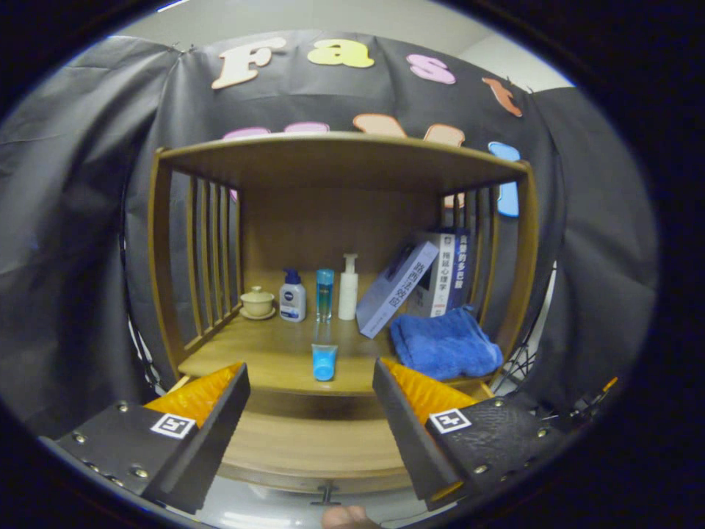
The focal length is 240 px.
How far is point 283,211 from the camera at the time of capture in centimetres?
57.7

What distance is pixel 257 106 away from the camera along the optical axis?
1.584ft

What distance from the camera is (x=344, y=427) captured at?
0.322 m

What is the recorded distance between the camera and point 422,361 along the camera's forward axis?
31.2 centimetres

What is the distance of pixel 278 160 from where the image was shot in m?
0.325

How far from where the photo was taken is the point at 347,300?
1.862 feet

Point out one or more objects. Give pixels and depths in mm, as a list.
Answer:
- white pump bottle [348,288]: 563 mm
- blue cap [291,278]: 519 mm
- top shelf [344,156]: 315 mm
- drawer [307,444]: 270 mm
- lidded cup [258,302]: 498 mm
- folded blue towel [444,345]: 341 mm

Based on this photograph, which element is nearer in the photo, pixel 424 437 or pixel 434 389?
pixel 424 437

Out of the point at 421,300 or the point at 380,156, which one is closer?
the point at 380,156

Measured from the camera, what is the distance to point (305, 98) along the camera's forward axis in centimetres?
49.3

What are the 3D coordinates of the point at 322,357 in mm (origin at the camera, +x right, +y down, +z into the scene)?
(-43, 164, 343)

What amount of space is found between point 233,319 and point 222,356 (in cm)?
17.3

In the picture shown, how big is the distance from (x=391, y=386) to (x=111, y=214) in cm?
76.8

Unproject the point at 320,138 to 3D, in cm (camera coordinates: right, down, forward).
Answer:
(-3.1, -17.1, 24.7)

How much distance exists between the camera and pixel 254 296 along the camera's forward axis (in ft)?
1.675

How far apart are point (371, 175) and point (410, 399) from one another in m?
0.425

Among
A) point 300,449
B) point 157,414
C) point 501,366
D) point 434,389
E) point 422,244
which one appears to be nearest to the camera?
point 157,414

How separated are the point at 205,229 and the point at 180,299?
35.4cm
